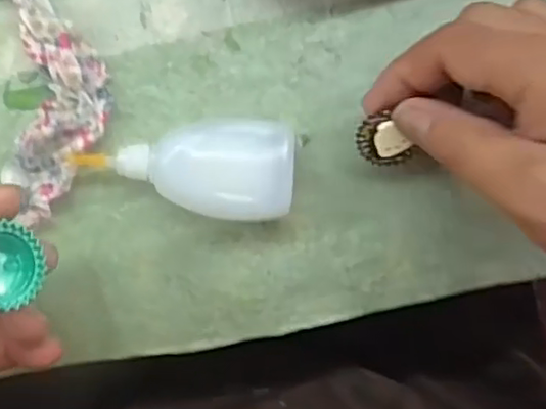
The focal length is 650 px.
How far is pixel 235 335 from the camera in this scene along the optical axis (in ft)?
1.038

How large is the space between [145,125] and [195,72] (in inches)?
1.40

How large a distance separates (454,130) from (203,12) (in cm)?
12.8

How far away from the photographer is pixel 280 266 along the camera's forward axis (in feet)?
1.030

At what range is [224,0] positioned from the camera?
309 millimetres

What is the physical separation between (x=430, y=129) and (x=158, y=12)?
0.137m

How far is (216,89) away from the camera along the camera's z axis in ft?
1.015

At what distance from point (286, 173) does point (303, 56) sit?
0.063 metres

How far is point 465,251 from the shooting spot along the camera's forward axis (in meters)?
0.326

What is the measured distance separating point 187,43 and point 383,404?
0.708 ft

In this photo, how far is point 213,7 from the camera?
30.9 cm

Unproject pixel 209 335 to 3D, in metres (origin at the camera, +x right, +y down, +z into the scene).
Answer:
(-0.032, 0.062, 0.315)

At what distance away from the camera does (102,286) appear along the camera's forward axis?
30.7cm

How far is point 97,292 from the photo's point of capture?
0.307 meters

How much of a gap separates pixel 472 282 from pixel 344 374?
3.54 inches

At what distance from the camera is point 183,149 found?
0.936 ft

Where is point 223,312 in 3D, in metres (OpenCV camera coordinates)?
(-0.025, 0.050, 0.315)

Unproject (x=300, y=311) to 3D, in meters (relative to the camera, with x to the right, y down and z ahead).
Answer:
(0.011, 0.049, 0.315)
